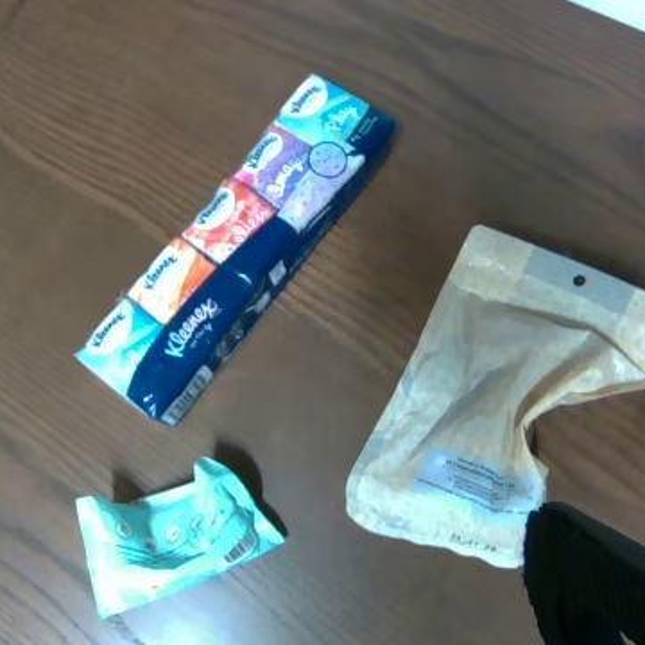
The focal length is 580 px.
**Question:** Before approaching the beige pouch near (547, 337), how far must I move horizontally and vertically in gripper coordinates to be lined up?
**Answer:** 19.5 cm right and 10.1 cm down.

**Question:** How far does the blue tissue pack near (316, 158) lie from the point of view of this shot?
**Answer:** 40.2 cm.

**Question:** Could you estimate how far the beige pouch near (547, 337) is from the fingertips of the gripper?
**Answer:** 34.2 cm.

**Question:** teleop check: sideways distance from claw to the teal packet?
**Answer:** 5.3 cm left.

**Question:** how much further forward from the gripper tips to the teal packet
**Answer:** 20.7 cm.

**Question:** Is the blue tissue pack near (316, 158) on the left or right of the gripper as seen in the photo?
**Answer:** Right.

